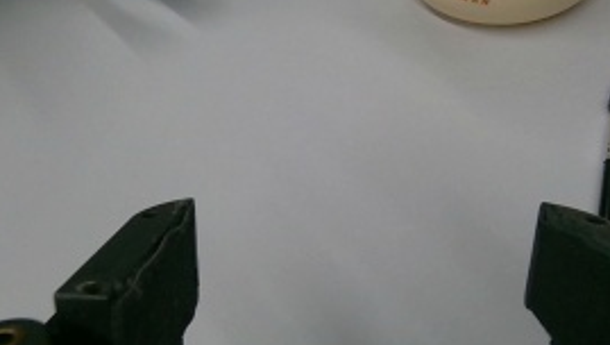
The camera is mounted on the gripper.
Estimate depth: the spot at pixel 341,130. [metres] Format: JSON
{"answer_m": 0.226}
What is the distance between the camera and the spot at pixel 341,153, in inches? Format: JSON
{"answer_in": 8.6}
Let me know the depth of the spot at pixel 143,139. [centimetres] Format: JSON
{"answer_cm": 24.7}
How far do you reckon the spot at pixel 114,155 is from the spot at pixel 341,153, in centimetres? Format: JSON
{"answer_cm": 11.2}
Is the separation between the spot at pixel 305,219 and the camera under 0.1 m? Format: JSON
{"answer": false}
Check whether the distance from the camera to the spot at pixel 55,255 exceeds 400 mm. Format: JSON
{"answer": false}
